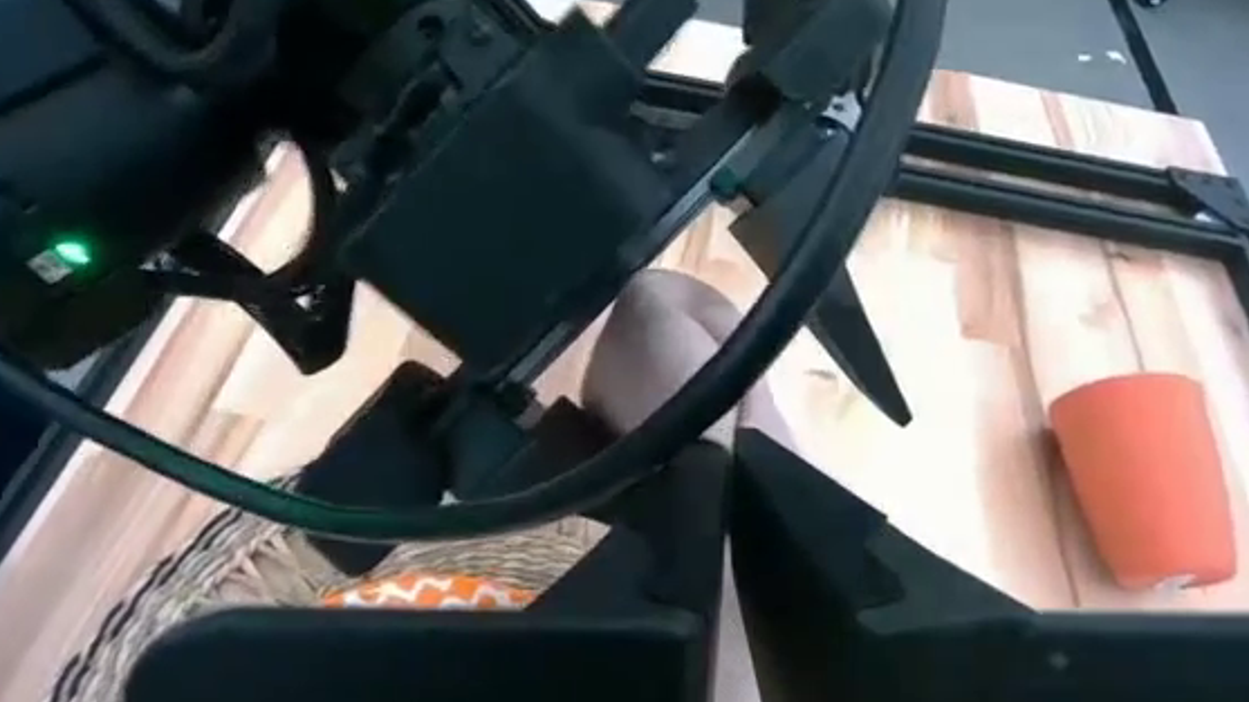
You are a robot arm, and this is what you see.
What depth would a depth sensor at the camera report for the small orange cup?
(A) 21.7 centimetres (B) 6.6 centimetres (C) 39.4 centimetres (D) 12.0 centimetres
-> C
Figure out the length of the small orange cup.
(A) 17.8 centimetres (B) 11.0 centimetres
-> B
